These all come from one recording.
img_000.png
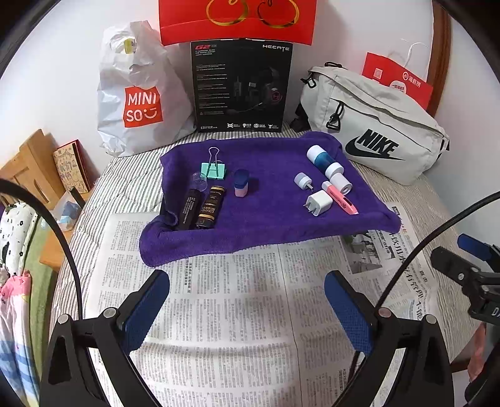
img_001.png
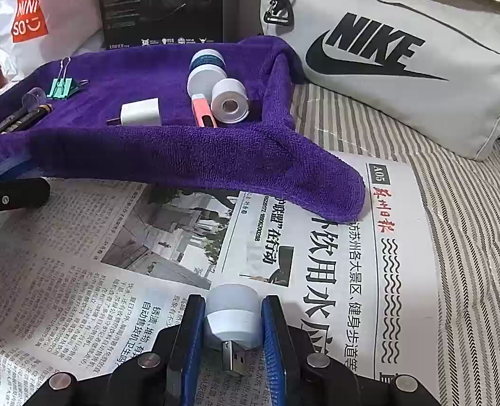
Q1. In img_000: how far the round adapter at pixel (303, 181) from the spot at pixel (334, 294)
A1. Roughly 23.2 cm.

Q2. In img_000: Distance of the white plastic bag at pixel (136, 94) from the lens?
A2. Roughly 26.4 cm.

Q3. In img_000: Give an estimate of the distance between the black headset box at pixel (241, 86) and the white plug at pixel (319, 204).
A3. Roughly 29.9 cm.

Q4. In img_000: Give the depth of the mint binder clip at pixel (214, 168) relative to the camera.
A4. Roughly 31.7 cm.

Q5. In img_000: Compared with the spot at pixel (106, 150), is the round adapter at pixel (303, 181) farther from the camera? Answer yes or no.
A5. No.

